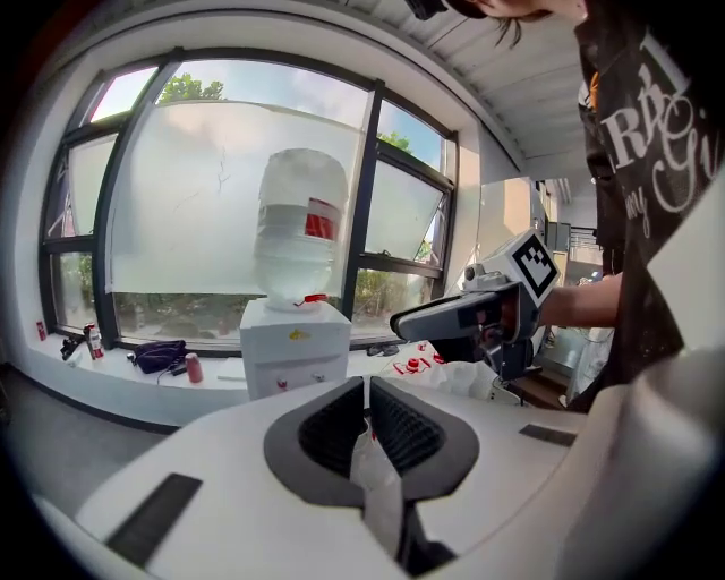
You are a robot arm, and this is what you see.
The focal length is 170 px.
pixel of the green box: not in this picture
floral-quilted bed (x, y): can't see any floral-quilted bed
farther from viewpoint the dispenser vs the point at <419, 289>: point at <419, 289>
the point at <225, 322> vs the point at <522, 257> farther: point at <225, 322>
